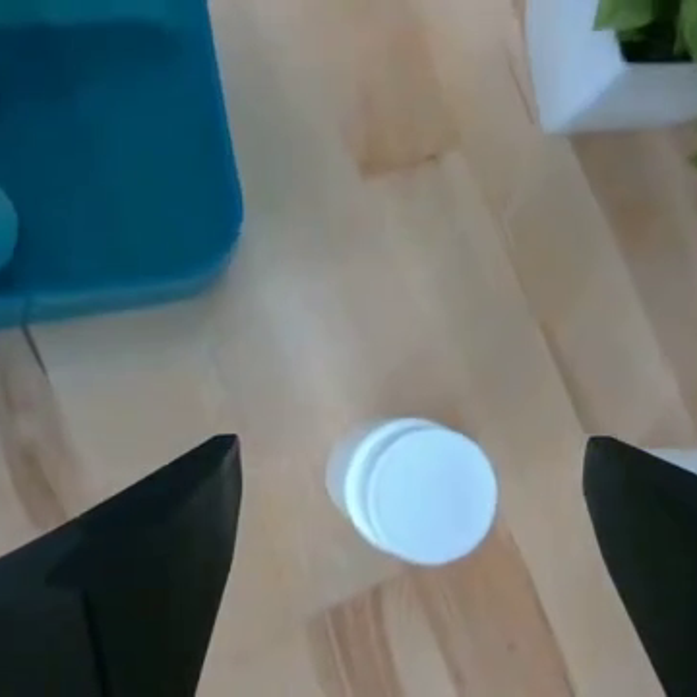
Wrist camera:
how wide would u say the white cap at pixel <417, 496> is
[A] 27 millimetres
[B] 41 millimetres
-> [B] 41 millimetres
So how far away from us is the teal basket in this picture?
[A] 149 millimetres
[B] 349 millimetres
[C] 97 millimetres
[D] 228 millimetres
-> [D] 228 millimetres
